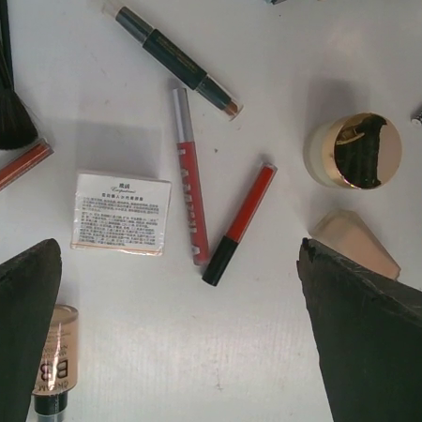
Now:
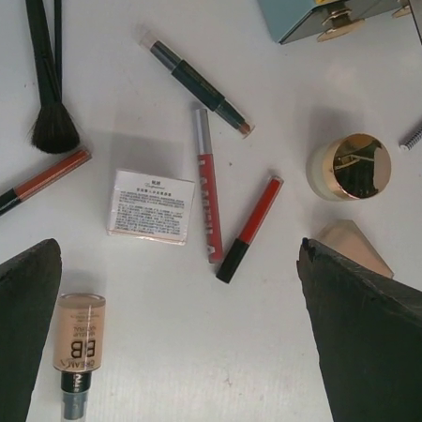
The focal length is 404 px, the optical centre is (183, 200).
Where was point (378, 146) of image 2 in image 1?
[385, 126]
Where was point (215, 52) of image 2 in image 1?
[194, 16]
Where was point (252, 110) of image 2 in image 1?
[240, 86]
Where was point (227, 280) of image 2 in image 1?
[214, 283]
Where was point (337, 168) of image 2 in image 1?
[338, 153]
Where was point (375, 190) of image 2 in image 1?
[379, 181]
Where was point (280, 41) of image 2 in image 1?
[273, 0]
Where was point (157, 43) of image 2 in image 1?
[123, 10]
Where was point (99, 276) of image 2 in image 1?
[72, 284]
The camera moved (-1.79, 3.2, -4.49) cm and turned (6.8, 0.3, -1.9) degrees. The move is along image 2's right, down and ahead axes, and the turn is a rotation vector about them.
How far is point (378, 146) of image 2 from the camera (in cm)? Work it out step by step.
Match in image 1: (385, 126)
Lens distortion: small
Corrected for the turn = (385, 126) rotated by (-6.8, -0.3, 1.9) degrees = (381, 181)
Disparity in y = 181 - 146 = 35 px
Pixels from centre = 181 - 200 = -19 px
Depth = (focal length · move down - pixels from centre · move ahead) / disparity = (404 · 3.2 - (-19) · (-4.49)) / 35 = (1292.8 - 85.31) / 35 = 1207.49 / 35 = 34.5 cm
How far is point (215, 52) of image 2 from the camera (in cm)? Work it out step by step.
Match in image 1: (194, 16)
Lens distortion: small
Corrected for the turn = (194, 16) rotated by (-6.8, -0.3, 1.9) degrees = (196, 72)
Disparity in y = 72 - 52 = 20 px
Pixels from centre = 72 - 200 = -128 px
Depth = (focal length · move down - pixels from centre · move ahead) / disparity = (404 · 3.2 - (-128) · (-4.49)) / 20 = (1292.8 - 574.72) / 20 = 718.08 / 20 = 35.9 cm
